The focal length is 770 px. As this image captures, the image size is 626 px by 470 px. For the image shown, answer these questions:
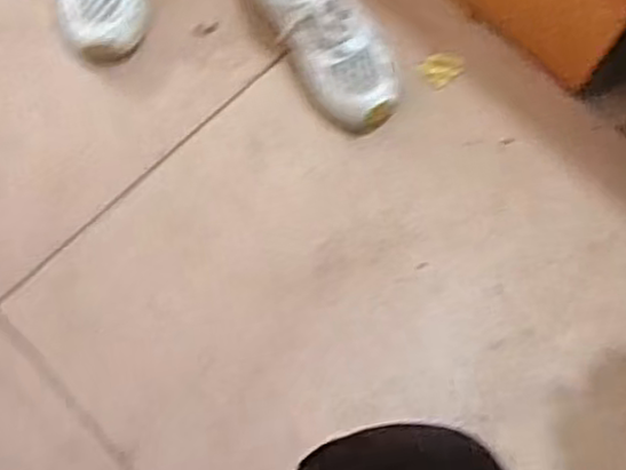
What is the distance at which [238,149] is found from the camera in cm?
77.6

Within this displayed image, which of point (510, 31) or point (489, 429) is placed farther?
point (510, 31)

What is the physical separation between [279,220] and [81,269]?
0.631 ft

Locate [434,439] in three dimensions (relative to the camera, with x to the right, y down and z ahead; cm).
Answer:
(6.2, 10.3, 40.7)

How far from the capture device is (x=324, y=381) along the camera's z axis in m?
0.721

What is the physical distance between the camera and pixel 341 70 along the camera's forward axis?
28.84 inches

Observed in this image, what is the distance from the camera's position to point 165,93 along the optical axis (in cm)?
79.1

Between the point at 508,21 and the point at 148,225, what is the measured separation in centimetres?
41.8

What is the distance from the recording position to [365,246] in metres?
0.752

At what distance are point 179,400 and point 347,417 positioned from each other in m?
0.151

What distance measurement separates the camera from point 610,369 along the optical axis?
723 millimetres

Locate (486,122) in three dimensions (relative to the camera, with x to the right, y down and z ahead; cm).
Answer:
(17.8, -11.5, 78.3)

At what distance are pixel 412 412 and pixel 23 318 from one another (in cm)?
36.4

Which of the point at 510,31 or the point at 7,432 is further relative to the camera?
the point at 510,31

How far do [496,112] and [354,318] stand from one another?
26.0 centimetres

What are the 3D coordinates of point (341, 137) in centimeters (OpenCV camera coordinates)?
(2.9, -10.0, 78.6)

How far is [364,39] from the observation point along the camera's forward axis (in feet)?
2.415

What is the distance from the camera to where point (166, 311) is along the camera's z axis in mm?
728

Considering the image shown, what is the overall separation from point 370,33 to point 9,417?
0.481 metres

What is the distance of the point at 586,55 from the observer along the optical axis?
71.8cm
